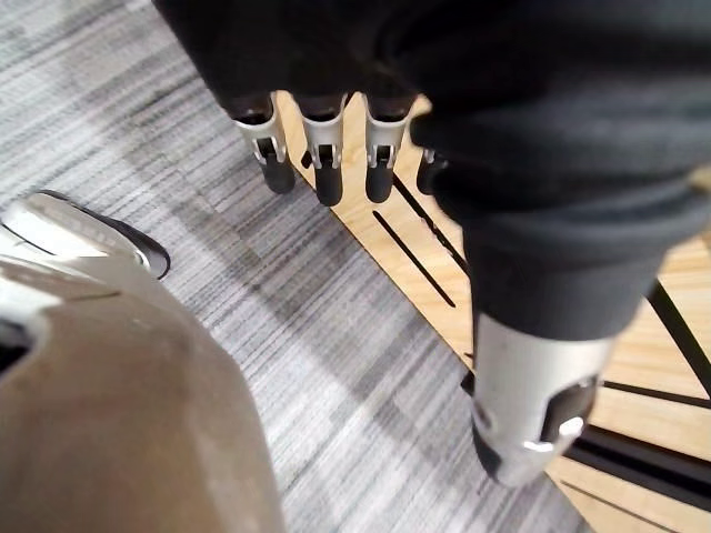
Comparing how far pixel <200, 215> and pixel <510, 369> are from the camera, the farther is pixel <200, 215>.
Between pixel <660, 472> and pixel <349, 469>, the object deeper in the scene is pixel <349, 469>.
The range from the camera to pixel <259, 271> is 622 mm.
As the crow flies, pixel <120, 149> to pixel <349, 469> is 696 mm.
